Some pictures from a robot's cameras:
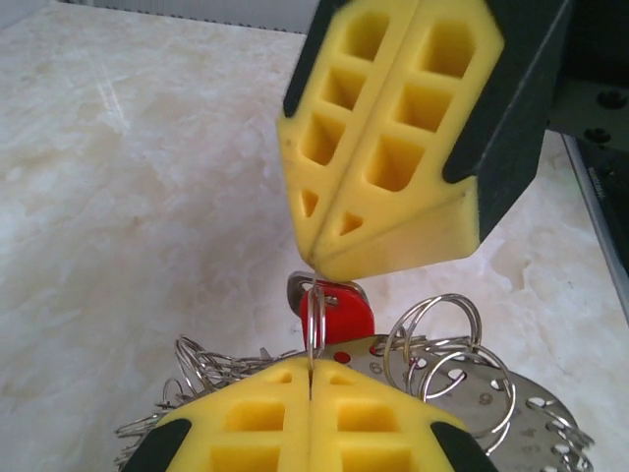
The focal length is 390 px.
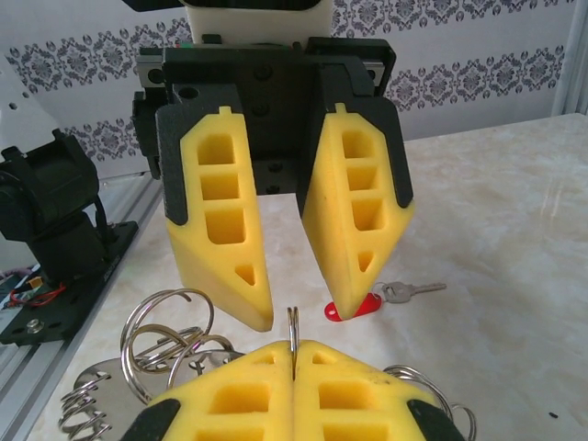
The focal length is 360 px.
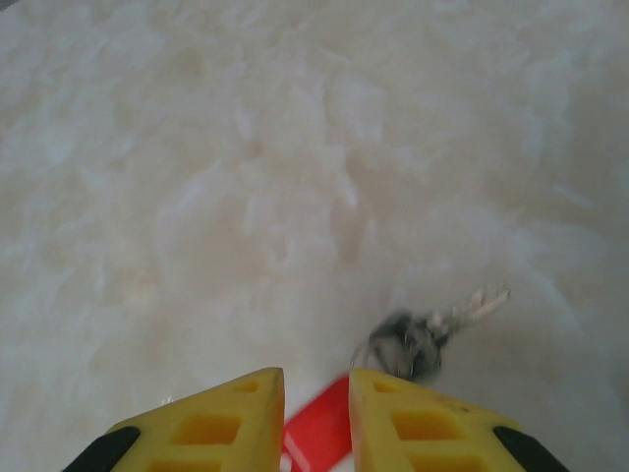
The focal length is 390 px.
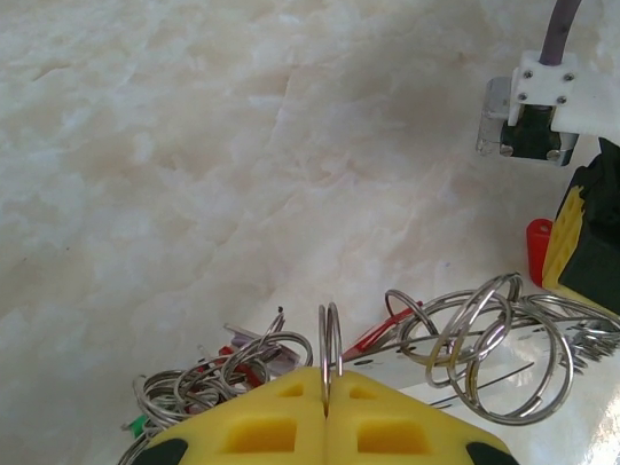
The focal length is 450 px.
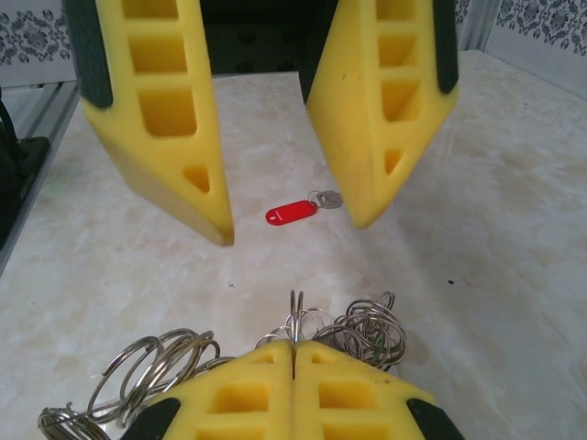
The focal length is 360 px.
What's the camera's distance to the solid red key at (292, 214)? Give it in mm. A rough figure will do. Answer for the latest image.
329 millimeters

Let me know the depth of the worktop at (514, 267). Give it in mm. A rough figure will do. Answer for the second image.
315 millimeters

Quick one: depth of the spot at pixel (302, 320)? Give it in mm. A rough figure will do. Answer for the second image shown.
301 millimeters

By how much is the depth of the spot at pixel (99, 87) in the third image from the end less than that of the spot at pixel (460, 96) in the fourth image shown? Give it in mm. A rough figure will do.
96 millimeters

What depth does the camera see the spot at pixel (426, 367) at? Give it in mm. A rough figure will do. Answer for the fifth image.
222 millimeters

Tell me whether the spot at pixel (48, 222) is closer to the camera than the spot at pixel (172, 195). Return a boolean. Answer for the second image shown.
false

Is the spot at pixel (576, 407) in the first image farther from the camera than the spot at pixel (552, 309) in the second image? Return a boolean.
false

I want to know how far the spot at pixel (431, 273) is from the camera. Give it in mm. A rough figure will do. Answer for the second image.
326 millimeters

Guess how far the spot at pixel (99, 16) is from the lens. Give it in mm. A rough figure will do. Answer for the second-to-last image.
361 millimeters

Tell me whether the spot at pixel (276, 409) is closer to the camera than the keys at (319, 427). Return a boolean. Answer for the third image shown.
true

